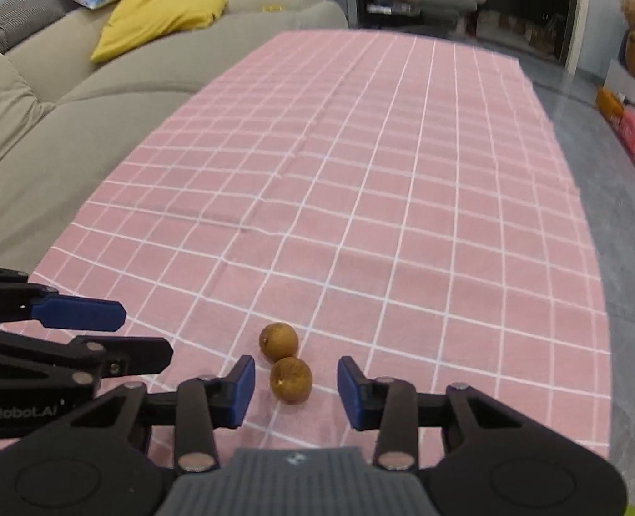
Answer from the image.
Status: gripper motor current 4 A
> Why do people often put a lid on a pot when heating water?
A lid traps heat and steam, so the water boils faster and uses less energy.
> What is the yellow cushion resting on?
The light-coloured sofa.
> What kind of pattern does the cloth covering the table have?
It has a grid of white lines on a pink background.
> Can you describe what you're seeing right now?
Two small round brown objects sit on a pink checked tablecloth in front of my black gripper with blue tips, with a light-coloured sofa beside the table.
> How far away does the yellow cushion @ (x=156, y=17) sit from the point where this was shot? Round it.
34 in
> Find the real distance, not the image one, between the beige sofa @ (x=29, y=136) and the spot at pixel (x=43, y=399). Round it.
34 in
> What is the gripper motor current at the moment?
The gripper motor current is 4 A.
> how far the pink checked tablecloth @ (x=392, y=204) from the yellow cushion @ (x=156, y=17)
Round it.
45 in
